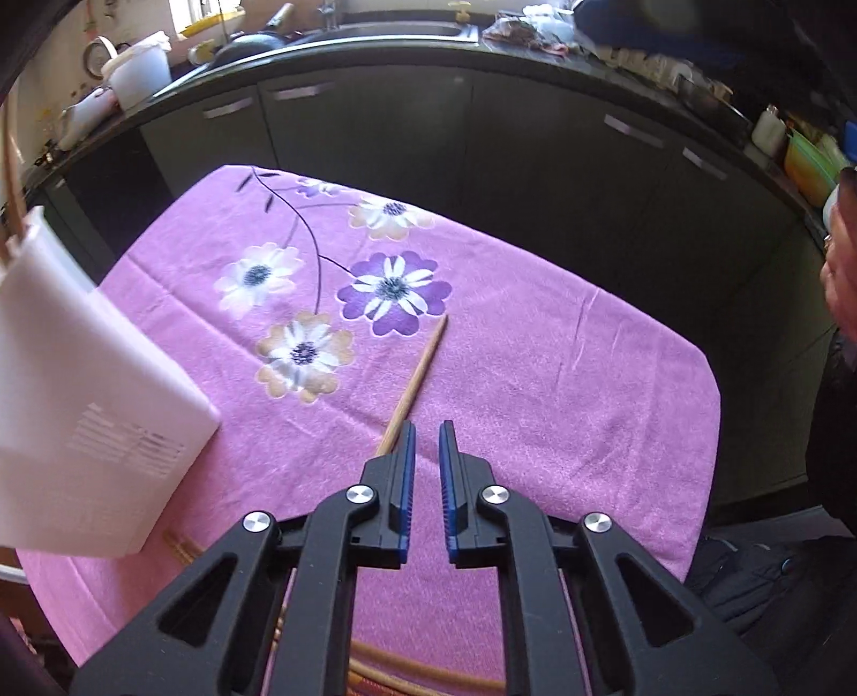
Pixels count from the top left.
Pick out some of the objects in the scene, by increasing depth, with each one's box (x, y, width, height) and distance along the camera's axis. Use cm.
1. wooden chopstick: [375, 314, 73, 143]; 16.8 cm
2. pink floral tablecloth: [21, 167, 698, 510]; 20.8 cm
3. dark kitchen cabinet: [140, 85, 136, 113]; 50.9 cm
4. dark kitchen cabinet: [260, 66, 212, 152]; 51.2 cm
5. dark kitchen cabinet: [461, 73, 214, 219]; 53.3 cm

